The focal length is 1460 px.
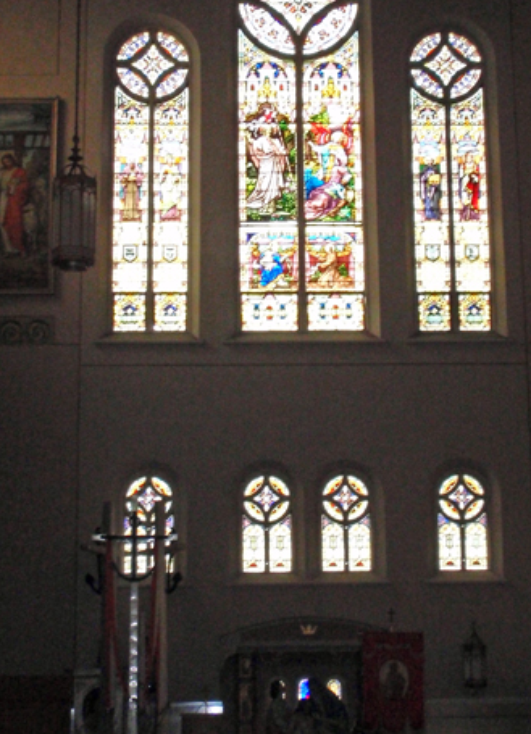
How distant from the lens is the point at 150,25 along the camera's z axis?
2078cm

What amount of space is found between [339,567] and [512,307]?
4269mm

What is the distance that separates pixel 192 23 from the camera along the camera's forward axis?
2063cm

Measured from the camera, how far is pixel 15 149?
2034 cm

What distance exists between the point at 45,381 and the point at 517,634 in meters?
7.08

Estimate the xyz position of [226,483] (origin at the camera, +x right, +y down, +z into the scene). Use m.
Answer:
(-0.52, 1.55, 19.46)

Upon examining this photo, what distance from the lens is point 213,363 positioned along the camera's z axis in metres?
19.7

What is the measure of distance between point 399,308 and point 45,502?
543 cm

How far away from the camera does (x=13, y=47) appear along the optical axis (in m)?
20.5

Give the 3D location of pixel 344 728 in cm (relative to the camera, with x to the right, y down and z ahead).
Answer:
(99, 453, 1835)

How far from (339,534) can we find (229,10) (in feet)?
24.8

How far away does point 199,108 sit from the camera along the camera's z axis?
20.5m

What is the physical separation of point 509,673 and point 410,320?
4.88m

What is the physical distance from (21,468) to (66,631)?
7.27ft

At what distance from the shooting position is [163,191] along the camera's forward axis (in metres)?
20.5

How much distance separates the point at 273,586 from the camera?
19.2 metres

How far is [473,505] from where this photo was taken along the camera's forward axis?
19664 millimetres

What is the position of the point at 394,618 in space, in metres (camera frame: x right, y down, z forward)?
(1.69, 3.30, 19.17)
